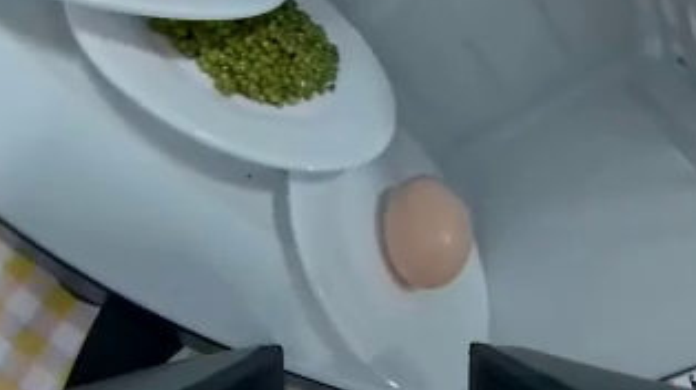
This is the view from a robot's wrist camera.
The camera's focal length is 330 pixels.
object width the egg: 4cm.
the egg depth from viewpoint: 15cm.
